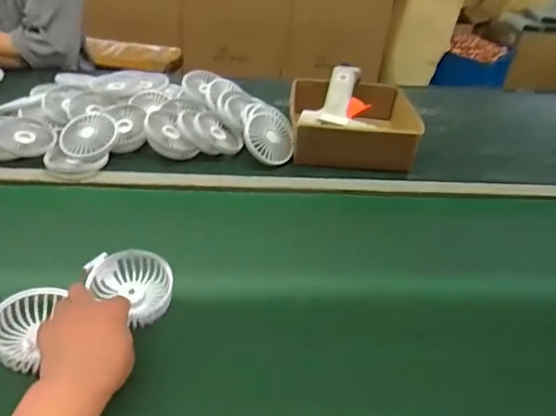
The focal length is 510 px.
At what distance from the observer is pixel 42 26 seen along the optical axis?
3.429 ft

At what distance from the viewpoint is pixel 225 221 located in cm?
86.9

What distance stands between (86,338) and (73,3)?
89.8 centimetres

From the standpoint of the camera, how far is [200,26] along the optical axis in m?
2.707

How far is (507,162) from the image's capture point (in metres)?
0.885

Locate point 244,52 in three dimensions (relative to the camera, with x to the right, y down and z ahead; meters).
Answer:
(-0.184, -0.864, 2.815)

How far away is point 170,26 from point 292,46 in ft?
2.198

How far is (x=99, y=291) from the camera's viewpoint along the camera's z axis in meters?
0.551

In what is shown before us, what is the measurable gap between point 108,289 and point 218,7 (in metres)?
2.434

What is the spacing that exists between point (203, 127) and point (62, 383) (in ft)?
1.662

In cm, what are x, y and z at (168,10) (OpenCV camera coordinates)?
(-57.4, -103.5, 264.9)

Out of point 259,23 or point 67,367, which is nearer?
point 67,367

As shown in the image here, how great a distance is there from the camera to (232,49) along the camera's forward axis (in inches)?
109.58

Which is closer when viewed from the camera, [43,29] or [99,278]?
[99,278]

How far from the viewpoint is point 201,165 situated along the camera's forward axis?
80.3 cm

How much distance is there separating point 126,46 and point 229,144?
3.327ft

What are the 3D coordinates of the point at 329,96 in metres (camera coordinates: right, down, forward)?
(0.092, -0.200, 0.905)

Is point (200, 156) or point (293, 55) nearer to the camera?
point (200, 156)

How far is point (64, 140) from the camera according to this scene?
0.776m

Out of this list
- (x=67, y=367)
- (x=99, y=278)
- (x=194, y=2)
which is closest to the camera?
(x=67, y=367)

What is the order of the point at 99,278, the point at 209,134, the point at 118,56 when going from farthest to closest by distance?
1. the point at 118,56
2. the point at 209,134
3. the point at 99,278

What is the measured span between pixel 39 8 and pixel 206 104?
0.464 meters

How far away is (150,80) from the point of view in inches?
35.89
